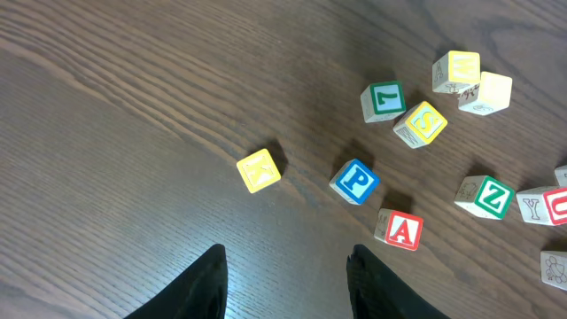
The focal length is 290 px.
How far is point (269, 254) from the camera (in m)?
0.273
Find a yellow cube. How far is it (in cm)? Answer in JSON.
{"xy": [260, 175], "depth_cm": 25.0}
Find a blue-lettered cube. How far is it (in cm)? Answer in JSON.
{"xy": [383, 101], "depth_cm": 26.1}
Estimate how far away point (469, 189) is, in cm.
26.9
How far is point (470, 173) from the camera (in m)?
0.287
